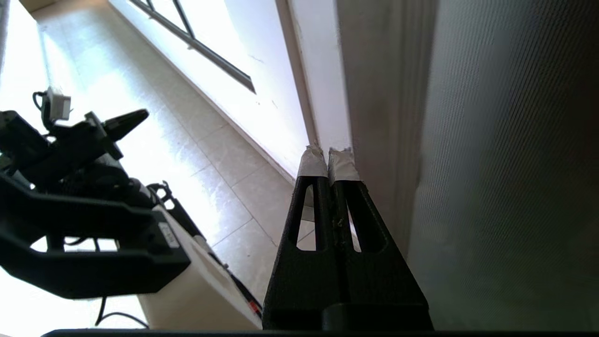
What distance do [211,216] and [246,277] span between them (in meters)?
0.478

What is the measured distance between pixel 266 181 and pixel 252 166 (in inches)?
7.35

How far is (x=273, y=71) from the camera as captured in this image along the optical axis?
1.120m

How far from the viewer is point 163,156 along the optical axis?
230.4 centimetres

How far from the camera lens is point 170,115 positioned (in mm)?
2664

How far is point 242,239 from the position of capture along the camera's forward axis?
1.640 metres

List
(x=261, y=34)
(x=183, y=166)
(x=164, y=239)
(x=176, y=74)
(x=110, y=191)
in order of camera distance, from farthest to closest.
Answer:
(x=176, y=74)
(x=183, y=166)
(x=261, y=34)
(x=110, y=191)
(x=164, y=239)

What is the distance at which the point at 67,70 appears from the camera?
4012mm

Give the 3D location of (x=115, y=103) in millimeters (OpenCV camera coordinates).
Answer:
(-1884, -668, 3068)

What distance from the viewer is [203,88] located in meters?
2.520

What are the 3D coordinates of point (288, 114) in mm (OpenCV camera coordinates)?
(-54, -223, 1237)

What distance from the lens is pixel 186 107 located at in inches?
105.55

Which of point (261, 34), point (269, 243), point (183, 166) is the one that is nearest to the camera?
point (261, 34)

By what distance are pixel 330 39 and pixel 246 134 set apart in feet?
4.510

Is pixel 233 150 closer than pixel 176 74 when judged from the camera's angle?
Yes

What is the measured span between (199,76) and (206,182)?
92.7 centimetres

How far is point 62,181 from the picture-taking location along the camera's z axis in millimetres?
536

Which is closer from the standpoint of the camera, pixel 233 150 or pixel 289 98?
pixel 289 98

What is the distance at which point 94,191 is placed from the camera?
0.550m

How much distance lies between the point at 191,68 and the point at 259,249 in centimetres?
171.0

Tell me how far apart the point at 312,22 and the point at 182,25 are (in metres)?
1.906

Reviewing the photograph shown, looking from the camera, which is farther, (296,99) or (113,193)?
(296,99)

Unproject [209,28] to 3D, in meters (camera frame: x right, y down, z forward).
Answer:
(-0.520, -0.802, 1.725)
